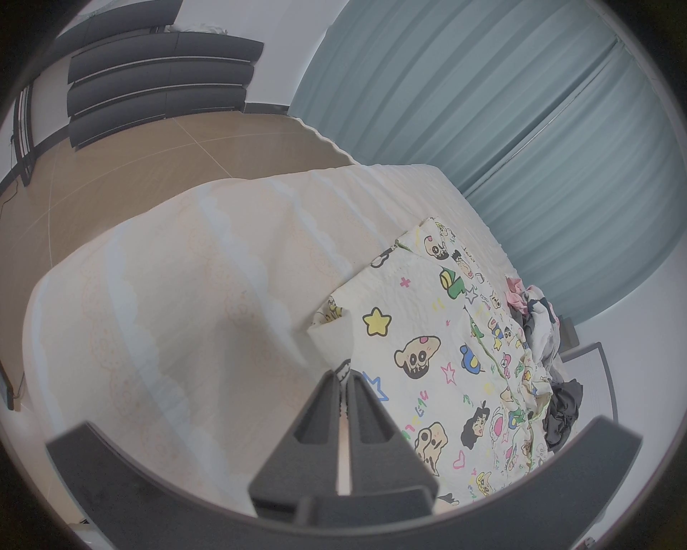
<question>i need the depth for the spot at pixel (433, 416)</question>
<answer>The spot at pixel (433, 416) lies at roughly 0.118 metres from the camera.</answer>
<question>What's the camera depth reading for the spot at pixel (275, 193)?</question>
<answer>The camera is separated from the spot at pixel (275, 193) by 0.171 metres.</answer>
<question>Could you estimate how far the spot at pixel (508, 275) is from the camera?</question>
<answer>Relative to the camera, the spot at pixel (508, 275) sits at a depth of 0.638 metres.</answer>
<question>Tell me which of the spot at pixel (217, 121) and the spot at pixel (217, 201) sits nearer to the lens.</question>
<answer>From the camera's viewpoint, the closer of the spot at pixel (217, 121) and the spot at pixel (217, 201) is the spot at pixel (217, 201).</answer>
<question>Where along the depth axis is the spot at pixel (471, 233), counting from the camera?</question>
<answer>From the viewpoint of this photo, the spot at pixel (471, 233) is 0.540 metres away.</answer>
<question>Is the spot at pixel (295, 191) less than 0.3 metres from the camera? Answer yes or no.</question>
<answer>yes</answer>
